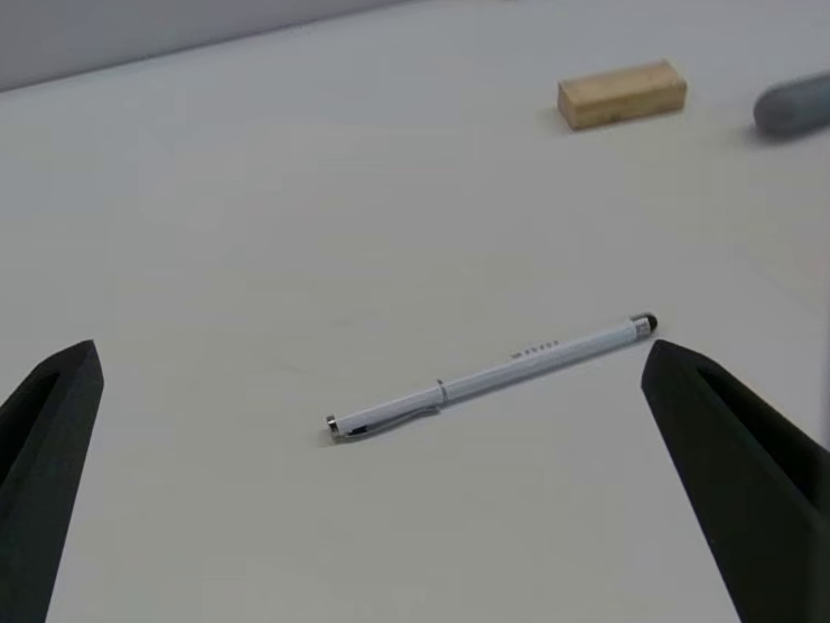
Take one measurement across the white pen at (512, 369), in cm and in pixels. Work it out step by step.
Actual span ≈ 13.9 cm
Endpoints: (330, 431), (656, 321)
Apparent span = sqrt((656 - 330)^2 + (431 - 321)^2) = 344 px
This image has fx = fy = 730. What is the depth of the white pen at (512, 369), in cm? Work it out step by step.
Distance = focal length * actual span / apparent span = 730 * 13.9 / 344 = 29.5 cm
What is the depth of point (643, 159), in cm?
36.9
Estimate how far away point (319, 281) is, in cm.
35.3
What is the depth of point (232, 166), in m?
0.440
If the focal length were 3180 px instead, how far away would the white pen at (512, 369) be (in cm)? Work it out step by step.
Distance = focal length * actual span / apparent span = 3180 * 13.9 / 344 = 128.5 cm
